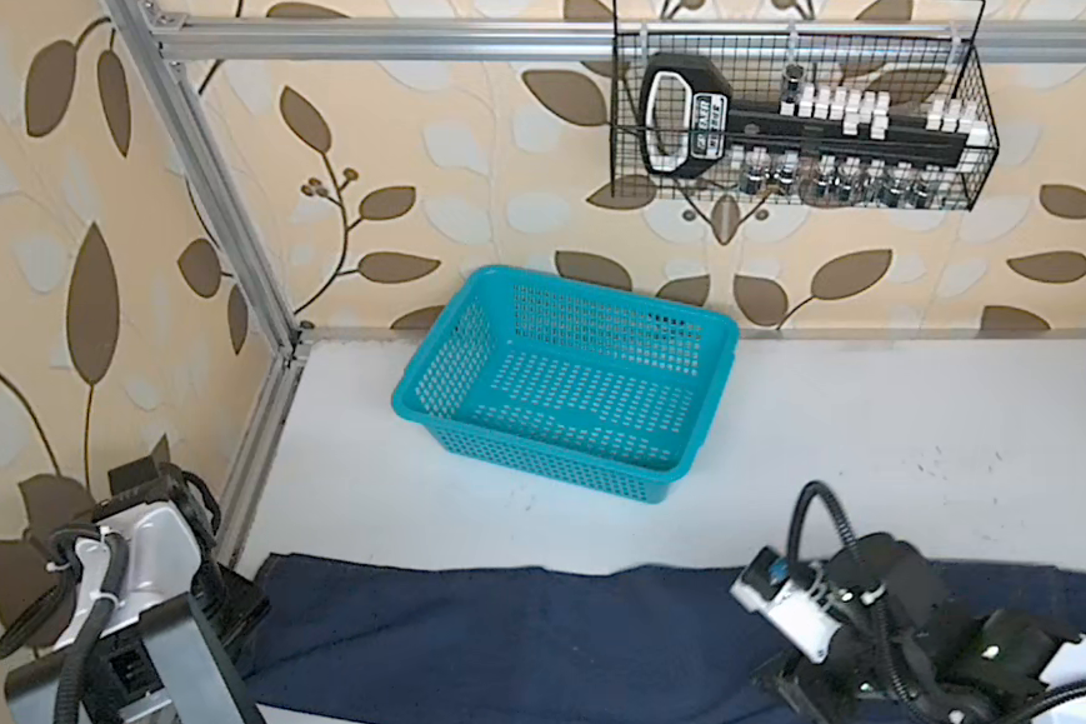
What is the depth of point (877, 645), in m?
0.653
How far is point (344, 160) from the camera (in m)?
1.069
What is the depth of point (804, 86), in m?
0.820
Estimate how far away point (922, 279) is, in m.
1.196
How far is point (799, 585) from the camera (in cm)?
70.5
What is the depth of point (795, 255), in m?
1.164
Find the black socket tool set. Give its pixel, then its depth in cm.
(801, 144), 86.0 cm
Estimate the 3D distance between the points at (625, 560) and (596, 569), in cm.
3.4
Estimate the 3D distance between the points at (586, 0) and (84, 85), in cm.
48.0
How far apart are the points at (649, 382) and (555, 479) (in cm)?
20.2
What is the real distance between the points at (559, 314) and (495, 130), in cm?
23.7
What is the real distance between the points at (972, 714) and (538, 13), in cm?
76.8
